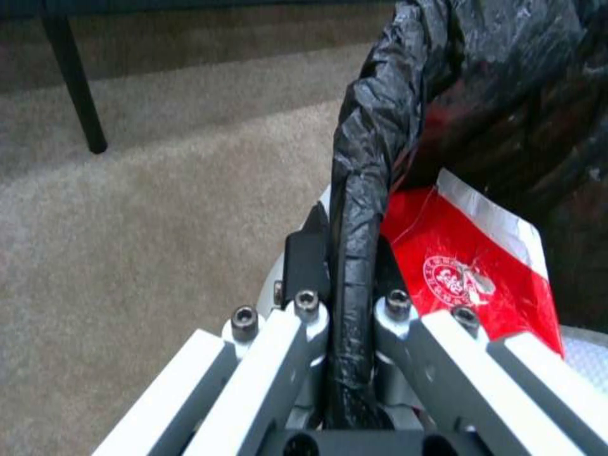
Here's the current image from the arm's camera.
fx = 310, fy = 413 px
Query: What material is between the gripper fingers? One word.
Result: Plastic
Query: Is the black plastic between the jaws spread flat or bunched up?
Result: It's bunched up into a narrow, wrinkled strand.
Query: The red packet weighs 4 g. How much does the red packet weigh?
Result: 4 g
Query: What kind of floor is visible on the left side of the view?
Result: It's a beige-brown carpeted floor.
Query: Please tell me the depth of the flat red snack packet located at x=468, y=267 as seen from the camera.
Result: 0.204 m
Query: how far away is the spot at pixel x=586, y=70 from the camera in this shot
Result: 0.172 m
Query: the depth at the spot at pixel x=384, y=87?
Result: 0.125 m
Query: How far is the flat red snack packet located at x=468, y=267 from the spot at pixel x=384, y=87?
Result: 0.126 m
